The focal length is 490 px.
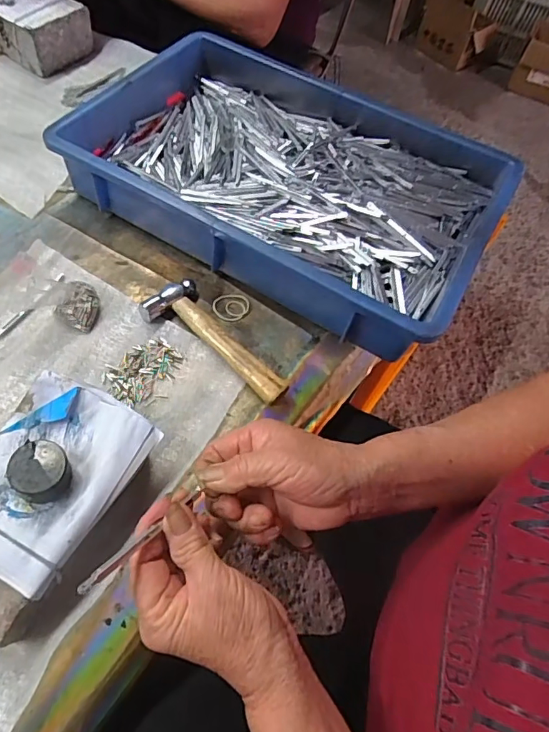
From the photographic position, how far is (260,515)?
31.2cm

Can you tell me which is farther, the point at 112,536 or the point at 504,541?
the point at 112,536

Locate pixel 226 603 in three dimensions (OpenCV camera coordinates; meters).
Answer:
(-0.029, 0.126, 0.266)

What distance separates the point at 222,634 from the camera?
0.859ft

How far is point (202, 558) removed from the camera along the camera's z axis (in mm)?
278

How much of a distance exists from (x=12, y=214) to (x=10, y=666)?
0.422 meters

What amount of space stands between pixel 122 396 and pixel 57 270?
158 millimetres

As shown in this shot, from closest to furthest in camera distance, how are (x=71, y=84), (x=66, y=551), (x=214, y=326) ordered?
(x=66, y=551) < (x=214, y=326) < (x=71, y=84)

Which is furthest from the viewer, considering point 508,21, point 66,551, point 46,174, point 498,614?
point 508,21

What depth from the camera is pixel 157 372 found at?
0.434 meters

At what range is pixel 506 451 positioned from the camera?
1.128 ft

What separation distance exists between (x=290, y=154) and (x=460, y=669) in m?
0.494

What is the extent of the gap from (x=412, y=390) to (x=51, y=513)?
0.878 metres

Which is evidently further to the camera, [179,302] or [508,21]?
[508,21]

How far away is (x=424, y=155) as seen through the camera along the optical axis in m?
0.568

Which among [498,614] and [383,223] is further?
[383,223]

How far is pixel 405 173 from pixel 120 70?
16.33 inches

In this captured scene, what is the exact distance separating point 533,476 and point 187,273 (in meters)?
0.350

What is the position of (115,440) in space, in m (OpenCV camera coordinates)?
(-0.121, 0.054, 0.353)

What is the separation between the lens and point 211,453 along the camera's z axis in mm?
330

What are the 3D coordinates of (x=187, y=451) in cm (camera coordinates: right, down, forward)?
(-7.6, 7.0, 40.1)

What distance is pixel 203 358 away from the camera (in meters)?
0.449

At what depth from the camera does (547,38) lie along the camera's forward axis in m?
1.481
